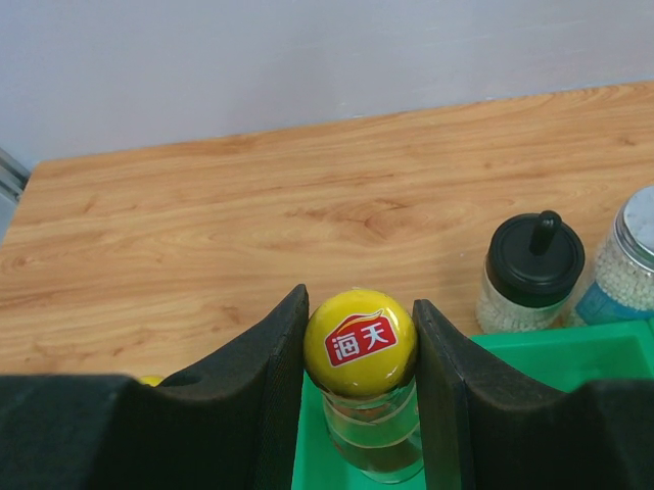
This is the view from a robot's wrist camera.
> distance from camera to pixel (x=150, y=397)?
Options: 0.317 meters | 0.034 meters | 0.071 meters | 0.150 meters
0.034 meters
> how far between pixel (x=243, y=210) and pixel (x=145, y=34)
Options: 2.046 meters | 0.934 meters | 0.426 meters | 0.195 meters
0.195 meters
> More than 0.7 meters between the camera and pixel (x=195, y=37)?
Options: Yes | No
No
> Roughly how far is pixel (x=195, y=37) from pixel (x=409, y=181) in the actual scene?
Options: 0.828 meters | 0.461 meters | 0.257 meters | 0.143 meters
0.257 meters
> what depth is pixel (x=409, y=181) at
Options: 0.467 meters | 0.245 meters
0.467 meters
> What is the Euclidean distance between pixel (x=150, y=397) and pixel (x=274, y=98)?
Options: 0.262 meters | 0.512 meters
0.512 meters
> Compare the depth of pixel (x=274, y=98) and pixel (x=356, y=36); which is closer to the camera?
Options: pixel (x=356, y=36) | pixel (x=274, y=98)
pixel (x=356, y=36)
> Give the depth of pixel (x=243, y=210) relative to the camera.
Options: 0.262 meters | 0.493 meters
0.493 meters
